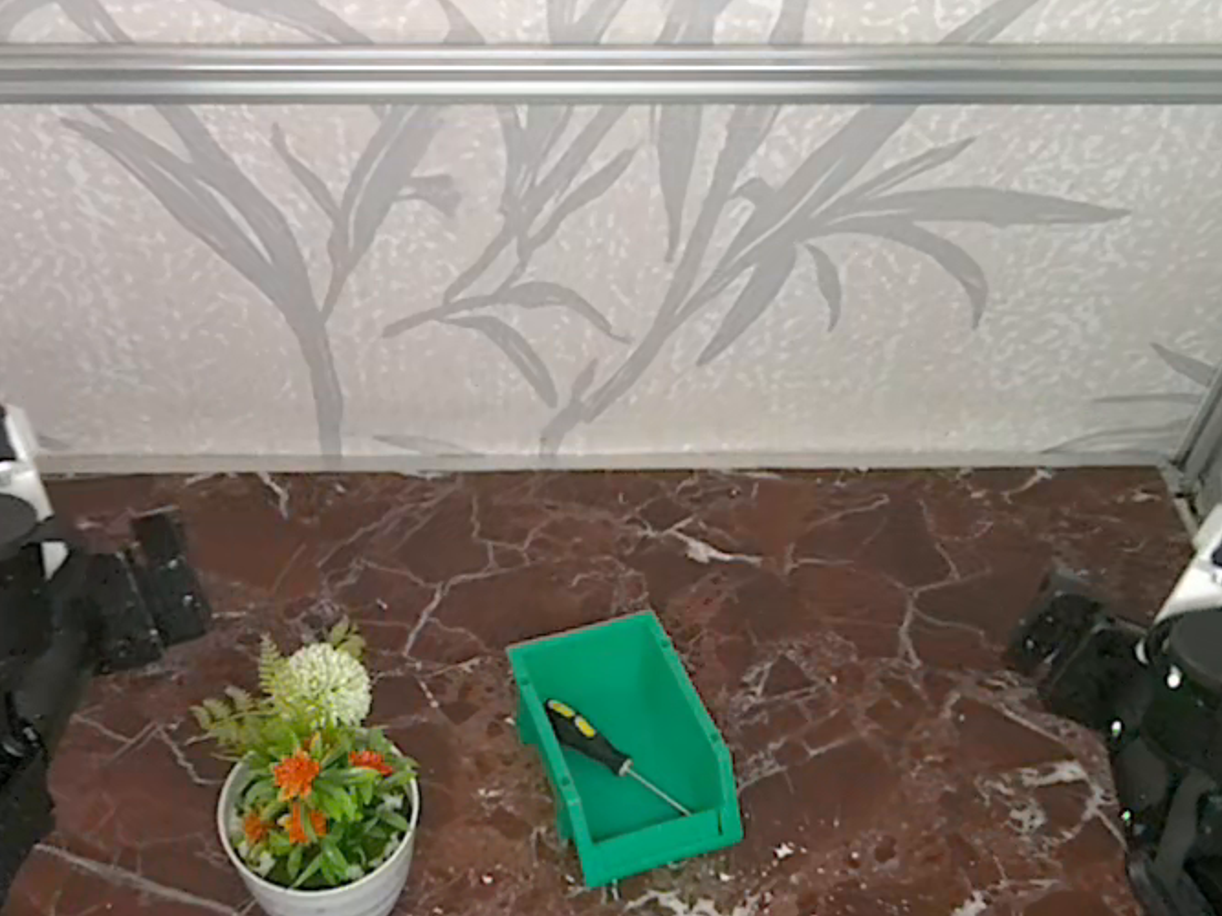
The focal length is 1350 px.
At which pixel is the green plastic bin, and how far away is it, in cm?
(620, 733), 105.3 cm
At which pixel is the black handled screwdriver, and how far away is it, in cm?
(579, 730), 102.9 cm
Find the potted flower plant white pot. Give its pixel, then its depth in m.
(316, 810), 0.824 m
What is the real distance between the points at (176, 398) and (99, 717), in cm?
31.6
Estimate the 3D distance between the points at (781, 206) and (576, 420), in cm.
27.4
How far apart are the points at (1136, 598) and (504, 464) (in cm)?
56.4
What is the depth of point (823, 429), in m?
1.266
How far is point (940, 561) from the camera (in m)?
1.170
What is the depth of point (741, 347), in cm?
118.9
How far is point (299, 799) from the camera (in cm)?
80.1
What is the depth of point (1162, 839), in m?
0.621
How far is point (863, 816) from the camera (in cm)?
100.4
